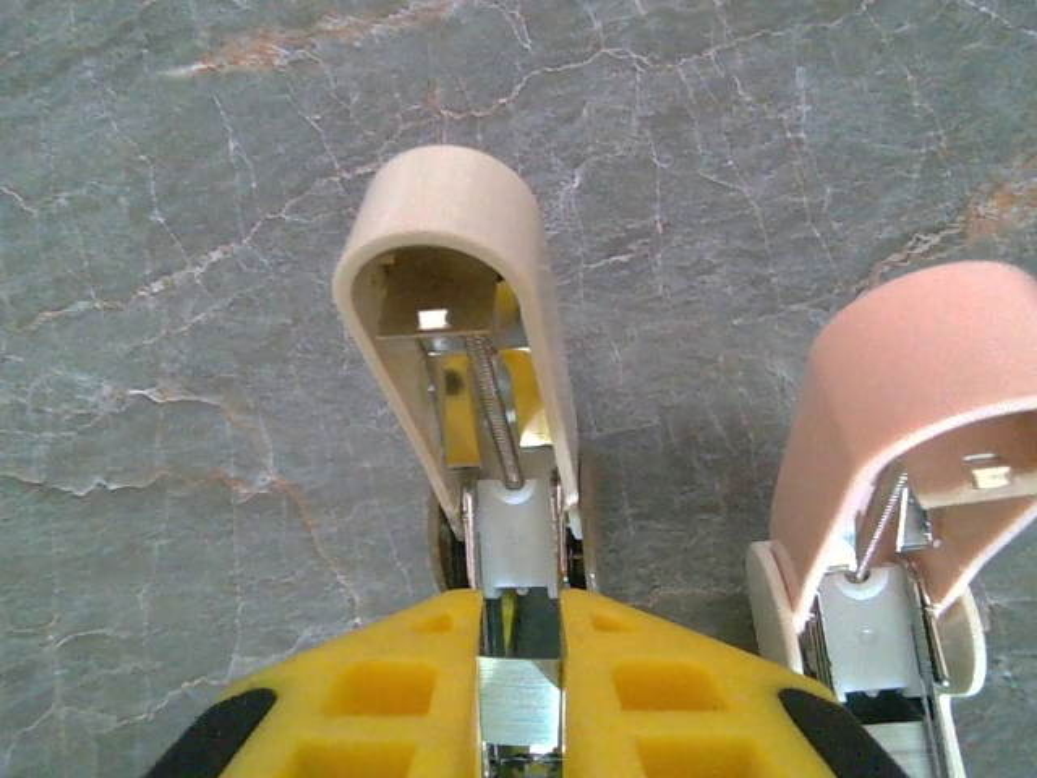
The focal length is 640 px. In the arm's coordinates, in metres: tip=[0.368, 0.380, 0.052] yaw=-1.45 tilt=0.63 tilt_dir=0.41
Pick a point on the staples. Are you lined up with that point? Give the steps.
Staples: pixel (519, 717)
Where the gripper would land if lowered straight down: (539, 609)
Gap right in the image: about -0.004 m
Gap up in the image: about -0.019 m
Image right, in the arm's axes = (cos(yaw), sin(yaw)) = (cos(-1.45), sin(-1.45)) = (0.121, -0.993)
Image up, in the arm's axes = (-sin(yaw), cos(yaw)) = (0.993, 0.121)
Move = gap right * image right + gap up * image up = -0.004 * (0.121, -0.993) + (-0.019) * (0.993, 0.121) = (-0.019, 0.002) m
New position = tip + move = (0.368, 0.380) + (-0.019, 0.002) = (0.349, 0.382) m
Length of the move = sqrt((-0.019)^2 + 0.002^2) = 0.019 m
Lined up (within 0.02 m)? 0.019 < 0.02, so yes
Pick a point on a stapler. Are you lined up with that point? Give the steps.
Stapler: pixel (462, 310)
Where the gripper would land if lowered straight down: (539, 609)
Gap right in the image: about 0.000 m
Gap up in the image: about 0.038 m
Image right, in the arm's axes = (cos(yaw), sin(yaw)) = (cos(-1.45), sin(-1.45)) = (0.121, -0.993)
Image up, in the arm's axes = (-sin(yaw), cos(yaw)) = (0.993, 0.121)
Move = gap right * image right + gap up * image up = 0.000 * (0.121, -0.993) + 0.038 * (0.993, 0.121) = (0.038, 0.005) m
New position = tip + move = (0.368, 0.380) + (0.038, 0.005) = (0.406, 0.385) m
Length of the move = sqrt(0.038^2 + 0.005^2) = 0.038 m
Lined up (within 0.02 m)? 0.038 >= 0.02, so no
